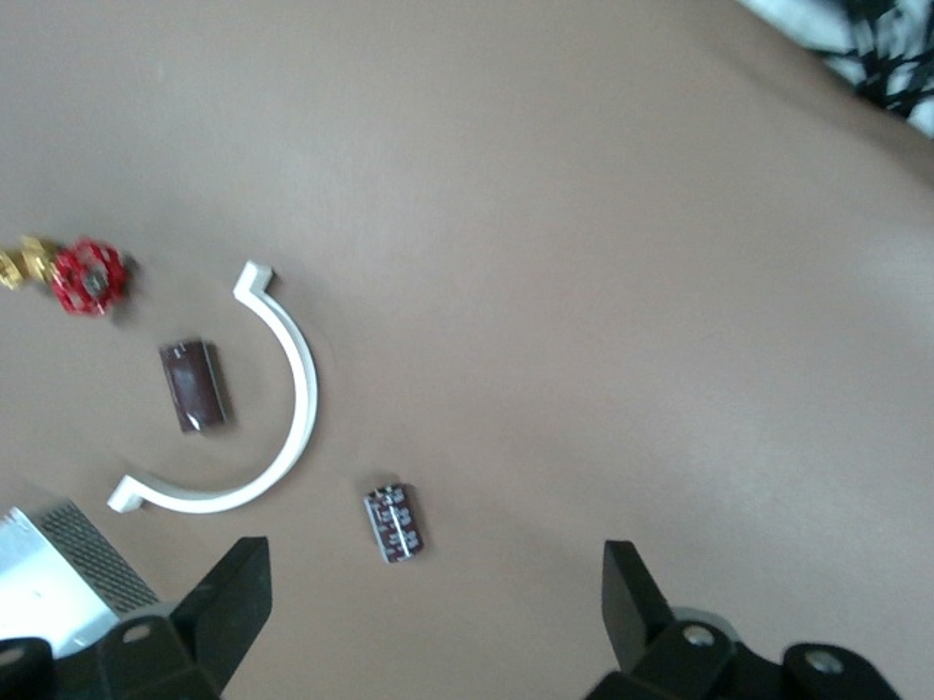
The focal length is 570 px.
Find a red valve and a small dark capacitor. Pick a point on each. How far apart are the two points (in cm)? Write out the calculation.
Red valve: pixel (88, 274), depth ≈ 36.7 cm
Small dark capacitor: pixel (394, 522), depth ≈ 37.8 cm
Gap in the image plane ≈ 25.9 cm
Depth gap = 37.8 - 36.7 = 1.1 cm
Distance = √(gap in the image plane² + depth gap²) = √(25.9² + 1.1²) = 25.9 cm
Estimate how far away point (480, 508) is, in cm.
40.2
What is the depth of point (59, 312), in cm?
40.6
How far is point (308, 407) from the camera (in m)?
0.383
